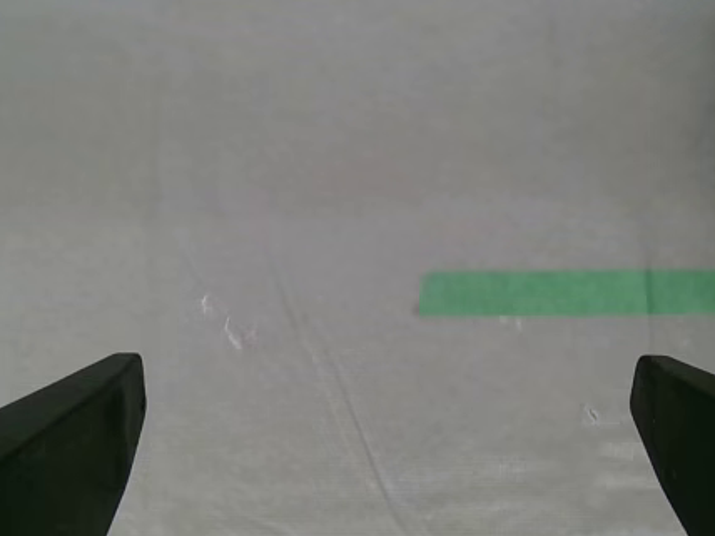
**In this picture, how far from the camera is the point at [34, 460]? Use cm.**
7.1 cm

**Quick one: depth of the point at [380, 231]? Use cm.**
27.7 cm

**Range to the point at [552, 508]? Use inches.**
10.2 in

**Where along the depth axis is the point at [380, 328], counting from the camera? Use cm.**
27.0 cm

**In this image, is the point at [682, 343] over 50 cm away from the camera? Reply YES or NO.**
NO

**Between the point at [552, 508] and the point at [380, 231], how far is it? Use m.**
0.130 m

